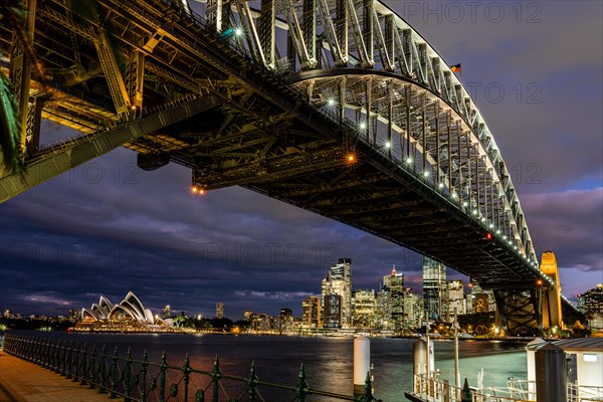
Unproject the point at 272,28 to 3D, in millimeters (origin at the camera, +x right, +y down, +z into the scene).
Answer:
(-1488, -8951, 30641)

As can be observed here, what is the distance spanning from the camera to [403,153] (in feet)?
175

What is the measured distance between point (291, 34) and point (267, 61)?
383cm

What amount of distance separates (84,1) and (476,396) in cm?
2179

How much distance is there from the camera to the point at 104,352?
52.0 ft

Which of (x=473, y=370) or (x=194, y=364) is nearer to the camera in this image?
(x=473, y=370)

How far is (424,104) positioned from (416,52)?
4.96m

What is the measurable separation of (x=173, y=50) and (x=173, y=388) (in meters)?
13.4

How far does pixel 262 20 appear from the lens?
105 ft

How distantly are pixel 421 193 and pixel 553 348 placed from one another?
35609 mm

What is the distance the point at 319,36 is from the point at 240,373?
3454cm

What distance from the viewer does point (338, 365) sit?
77.6 metres

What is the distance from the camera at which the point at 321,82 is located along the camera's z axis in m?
41.2

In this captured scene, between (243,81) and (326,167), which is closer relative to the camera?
(243,81)

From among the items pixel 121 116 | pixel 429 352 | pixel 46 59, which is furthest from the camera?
pixel 429 352

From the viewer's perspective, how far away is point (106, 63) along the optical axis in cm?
1877

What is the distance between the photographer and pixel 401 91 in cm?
6169

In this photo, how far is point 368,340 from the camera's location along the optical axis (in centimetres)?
2828

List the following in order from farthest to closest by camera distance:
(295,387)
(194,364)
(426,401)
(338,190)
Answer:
(194,364) → (338,190) → (426,401) → (295,387)

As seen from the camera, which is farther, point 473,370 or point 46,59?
point 473,370

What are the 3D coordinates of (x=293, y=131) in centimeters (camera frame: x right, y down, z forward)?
(-41, -377, 3181)

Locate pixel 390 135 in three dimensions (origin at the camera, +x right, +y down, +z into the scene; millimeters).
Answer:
(6996, -5178, 46406)

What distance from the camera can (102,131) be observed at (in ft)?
60.8
